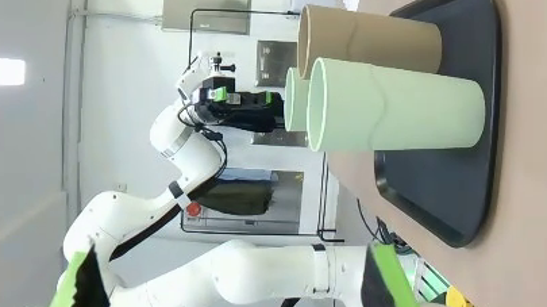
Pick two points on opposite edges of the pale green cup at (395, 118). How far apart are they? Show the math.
True size ≈ 7.2 cm
Opposite edges: (395, 69), (395, 149)
Size in pixels = 149 - 69 = 80 px
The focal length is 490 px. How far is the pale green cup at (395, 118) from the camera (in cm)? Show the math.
Distance from the camera = focal length × true size / size in pixels = 490 × 7.2 / 80 = 44.1 cm
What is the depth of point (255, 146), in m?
4.226
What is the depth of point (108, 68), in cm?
446.6
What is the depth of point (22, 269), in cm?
332.1
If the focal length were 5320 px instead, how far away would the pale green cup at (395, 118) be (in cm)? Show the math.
Distance from the camera = focal length × true size / size in pixels = 5320 × 7.2 / 80 = 478.8 cm
